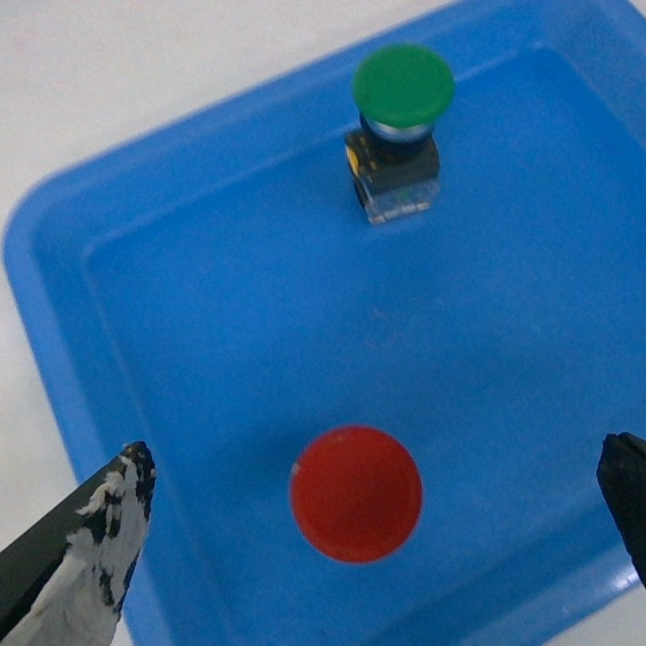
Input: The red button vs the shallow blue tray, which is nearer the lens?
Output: red button
